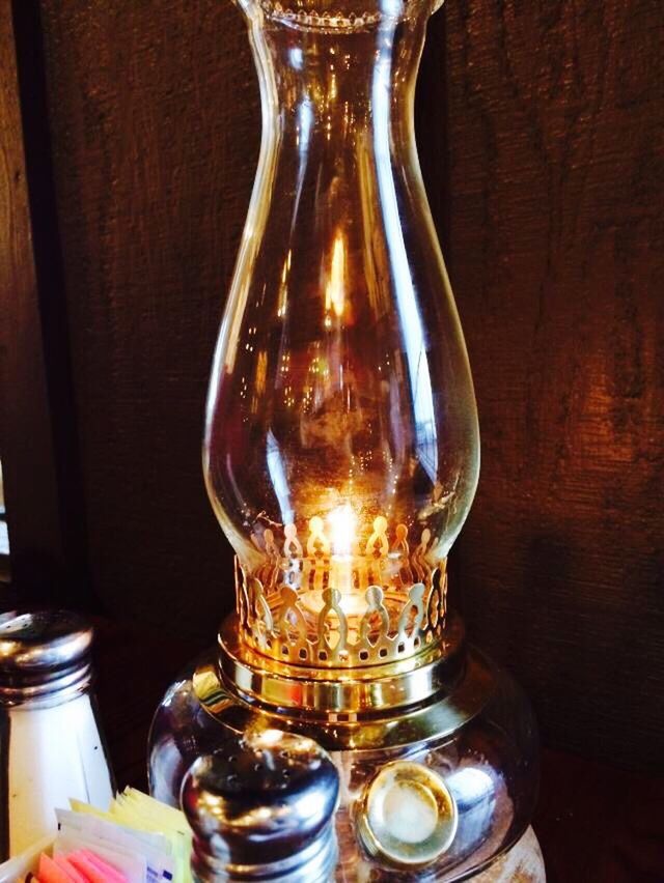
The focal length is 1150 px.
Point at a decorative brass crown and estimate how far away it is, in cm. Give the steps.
Location: (333, 615)
Edge pixels: (238, 602), (445, 594)
Apparent size = √((445 - 238)² + (602 - 594)²) = 207 px
Physical size ≈ 7.7 cm
Depth = focal length · physical size / apparent size = 1150 · 7.7 / 207 = 42.8 cm
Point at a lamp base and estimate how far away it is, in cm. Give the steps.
Location: (385, 769)
Edge pixels: (155, 719), (534, 800)
Apparent size = √((534 - 155)² + (800 - 719)²) = 388 px
Physical size ≈ 13.4 cm
Depth = focal length · physical size / apparent size = 1150 · 13.4 / 388 = 39.7 cm
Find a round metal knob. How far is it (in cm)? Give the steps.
Location: (407, 815)
Edge pixels: (404, 761), (411, 866)
Apparent size = √((411 - 404)² + (866 - 761)²) = 105 px
Physical size ≈ 3.5 cm
Depth = focal length · physical size / apparent size = 1150 · 3.5 / 105 = 38.3 cm
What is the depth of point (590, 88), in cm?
49.4
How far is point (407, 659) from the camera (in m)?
0.405
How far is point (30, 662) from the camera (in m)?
0.420
